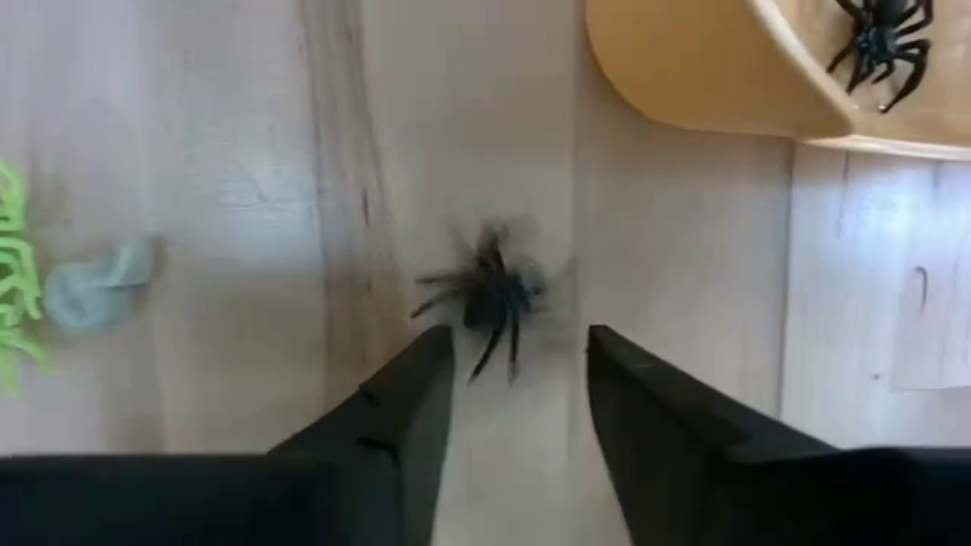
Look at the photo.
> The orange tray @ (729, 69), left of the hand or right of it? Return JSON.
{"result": "right"}
